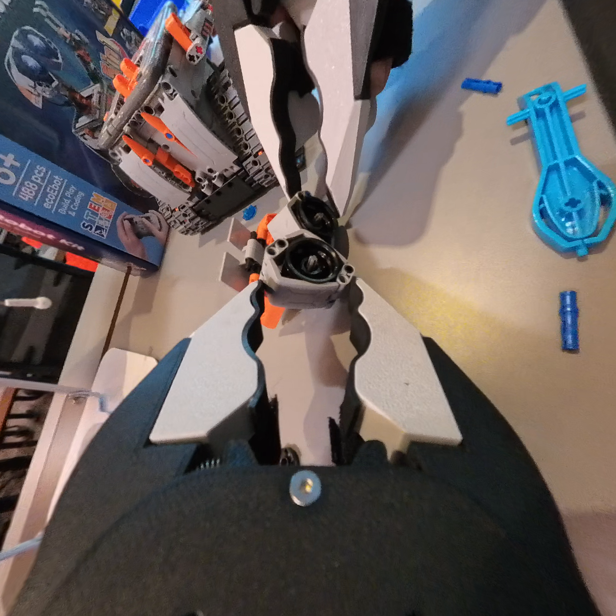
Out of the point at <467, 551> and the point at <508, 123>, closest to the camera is the point at <467, 551>.
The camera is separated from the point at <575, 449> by 4 inches.
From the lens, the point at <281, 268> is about 5 inches away.
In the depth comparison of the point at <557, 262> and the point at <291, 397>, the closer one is the point at <557, 262>.
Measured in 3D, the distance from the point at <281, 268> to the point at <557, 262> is 5 inches.
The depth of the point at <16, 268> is 41 inches.
